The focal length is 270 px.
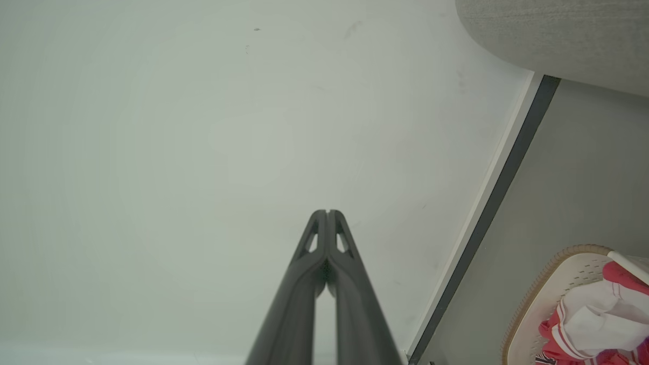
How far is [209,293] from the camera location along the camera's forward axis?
2.495 feet

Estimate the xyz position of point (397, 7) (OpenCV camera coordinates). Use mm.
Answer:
(126, -303, 472)

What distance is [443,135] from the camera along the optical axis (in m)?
0.584

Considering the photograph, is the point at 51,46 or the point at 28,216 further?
the point at 28,216

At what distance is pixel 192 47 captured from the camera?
48.1 centimetres

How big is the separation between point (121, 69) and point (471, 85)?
26.29 inches

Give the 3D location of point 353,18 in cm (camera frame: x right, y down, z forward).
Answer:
(4.9, -28.5, 47.5)

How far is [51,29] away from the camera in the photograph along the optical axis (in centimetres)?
44.9

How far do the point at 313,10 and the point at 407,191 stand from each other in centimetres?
42.2

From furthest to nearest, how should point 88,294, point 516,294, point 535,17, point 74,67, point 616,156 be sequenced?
point 88,294
point 516,294
point 74,67
point 616,156
point 535,17

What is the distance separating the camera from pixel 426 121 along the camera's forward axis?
56.7 cm

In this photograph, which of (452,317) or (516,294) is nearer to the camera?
(516,294)

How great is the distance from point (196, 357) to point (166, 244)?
52.4cm

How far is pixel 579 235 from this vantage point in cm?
45.7

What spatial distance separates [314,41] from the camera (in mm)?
488

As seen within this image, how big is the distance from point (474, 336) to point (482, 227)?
31.4cm

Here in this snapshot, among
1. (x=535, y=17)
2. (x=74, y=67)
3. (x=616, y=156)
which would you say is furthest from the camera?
(x=74, y=67)

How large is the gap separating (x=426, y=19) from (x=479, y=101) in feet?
0.659

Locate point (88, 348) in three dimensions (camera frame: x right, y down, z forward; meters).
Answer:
(-0.821, 0.575, 0.852)

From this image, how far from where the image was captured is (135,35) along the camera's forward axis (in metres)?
0.466

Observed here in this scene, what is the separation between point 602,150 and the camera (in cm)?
43.6

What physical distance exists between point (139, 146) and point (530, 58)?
2.193ft

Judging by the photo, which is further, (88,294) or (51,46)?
(88,294)
